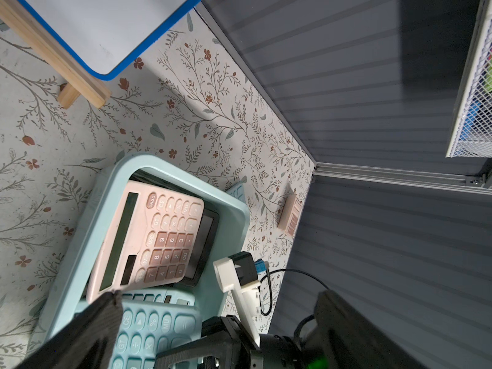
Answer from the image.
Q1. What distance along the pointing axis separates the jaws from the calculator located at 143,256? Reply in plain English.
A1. The forward distance from the fingertips along the tool axis to the calculator located at 143,256 is 0.12 m.

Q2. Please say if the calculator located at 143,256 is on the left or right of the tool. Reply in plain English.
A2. To reach the calculator located at 143,256, the hand has to go left.

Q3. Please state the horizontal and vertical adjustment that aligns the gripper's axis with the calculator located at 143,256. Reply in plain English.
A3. To center the calculator located at 143,256 on the tool axis, the gripper moves 0.08 m to the left and 0.09 m down.

